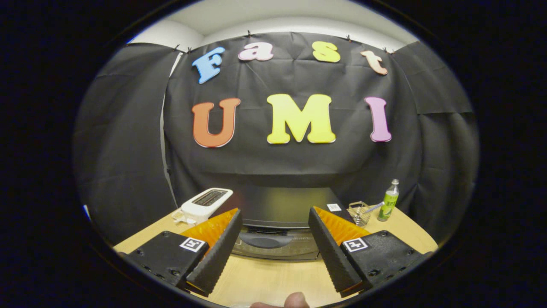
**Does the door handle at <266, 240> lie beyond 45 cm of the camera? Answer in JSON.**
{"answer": false}

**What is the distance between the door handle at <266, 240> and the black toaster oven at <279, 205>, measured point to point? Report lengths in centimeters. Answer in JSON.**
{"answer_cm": 12.6}

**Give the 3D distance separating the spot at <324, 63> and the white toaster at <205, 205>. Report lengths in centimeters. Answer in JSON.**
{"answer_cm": 104.2}

